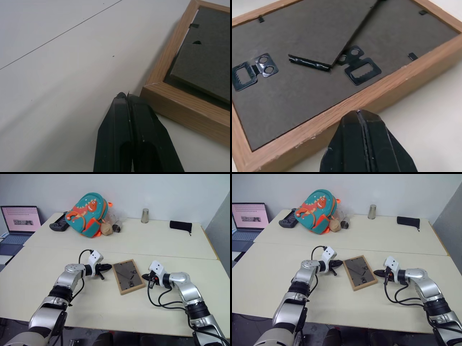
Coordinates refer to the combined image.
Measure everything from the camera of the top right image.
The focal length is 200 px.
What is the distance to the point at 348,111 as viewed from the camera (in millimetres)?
116

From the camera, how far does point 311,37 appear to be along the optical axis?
0.155 meters

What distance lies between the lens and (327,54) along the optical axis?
143 millimetres

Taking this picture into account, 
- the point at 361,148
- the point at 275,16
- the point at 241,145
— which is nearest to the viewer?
the point at 361,148

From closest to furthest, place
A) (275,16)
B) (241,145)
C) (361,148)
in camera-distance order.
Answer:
(361,148), (241,145), (275,16)

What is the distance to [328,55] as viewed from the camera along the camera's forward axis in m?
0.142

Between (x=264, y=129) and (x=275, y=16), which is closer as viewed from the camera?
(x=264, y=129)

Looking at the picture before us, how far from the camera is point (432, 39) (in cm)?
15.8

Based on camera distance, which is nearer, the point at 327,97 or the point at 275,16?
the point at 327,97

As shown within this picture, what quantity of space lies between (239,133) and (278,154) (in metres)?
0.027

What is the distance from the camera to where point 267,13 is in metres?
0.180

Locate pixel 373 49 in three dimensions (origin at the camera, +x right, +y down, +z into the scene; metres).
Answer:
(0.019, -0.027, 0.150)

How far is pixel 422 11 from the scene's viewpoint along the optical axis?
0.175m

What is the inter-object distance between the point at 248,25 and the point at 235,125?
0.098 meters

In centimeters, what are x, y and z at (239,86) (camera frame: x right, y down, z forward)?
(-7.0, 0.0, 12.8)

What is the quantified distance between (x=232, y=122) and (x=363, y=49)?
100 millimetres

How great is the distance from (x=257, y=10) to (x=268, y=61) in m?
0.068

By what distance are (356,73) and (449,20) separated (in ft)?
0.306

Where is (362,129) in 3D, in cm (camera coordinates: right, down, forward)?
(0.6, 1.6, 7.3)

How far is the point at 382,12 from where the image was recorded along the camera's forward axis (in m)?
0.178

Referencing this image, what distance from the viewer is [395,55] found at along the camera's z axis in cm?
14.7

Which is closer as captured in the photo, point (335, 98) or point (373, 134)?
point (373, 134)

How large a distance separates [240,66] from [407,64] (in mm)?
119
